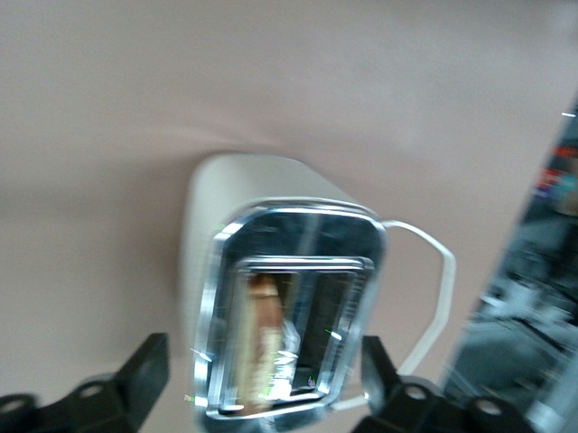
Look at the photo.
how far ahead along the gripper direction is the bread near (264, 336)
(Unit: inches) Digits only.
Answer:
3.4
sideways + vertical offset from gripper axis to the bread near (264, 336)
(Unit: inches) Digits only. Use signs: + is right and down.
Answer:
-0.3, 1.4
